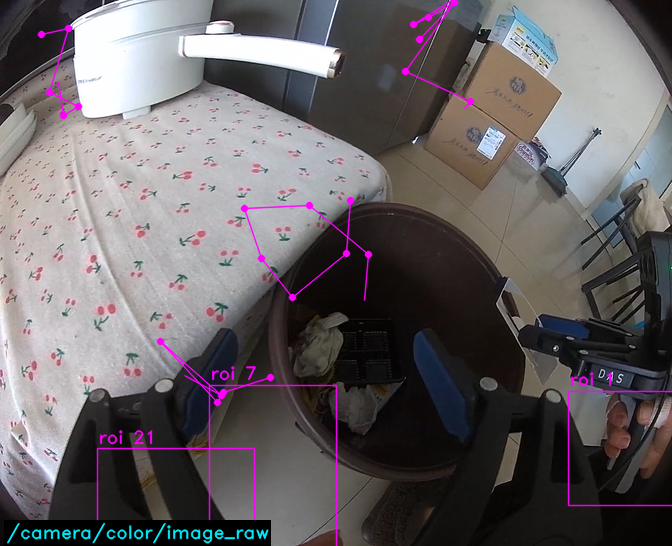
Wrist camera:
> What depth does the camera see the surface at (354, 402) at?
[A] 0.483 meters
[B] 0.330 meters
[B]
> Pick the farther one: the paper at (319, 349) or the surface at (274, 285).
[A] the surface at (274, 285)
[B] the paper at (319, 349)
[B]
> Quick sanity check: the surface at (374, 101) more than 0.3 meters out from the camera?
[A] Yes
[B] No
[A]
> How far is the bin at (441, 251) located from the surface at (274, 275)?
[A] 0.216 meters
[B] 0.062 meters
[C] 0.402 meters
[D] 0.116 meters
[A]
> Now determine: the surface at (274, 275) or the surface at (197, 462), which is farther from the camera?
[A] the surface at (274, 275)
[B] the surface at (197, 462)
[B]
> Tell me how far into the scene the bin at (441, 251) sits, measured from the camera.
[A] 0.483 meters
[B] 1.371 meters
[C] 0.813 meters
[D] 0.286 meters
[D]
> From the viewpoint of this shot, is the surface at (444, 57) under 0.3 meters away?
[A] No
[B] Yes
[A]
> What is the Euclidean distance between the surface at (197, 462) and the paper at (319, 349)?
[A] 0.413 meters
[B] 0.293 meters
[B]
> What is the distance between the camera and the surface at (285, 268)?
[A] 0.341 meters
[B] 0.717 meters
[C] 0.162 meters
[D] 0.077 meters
[C]
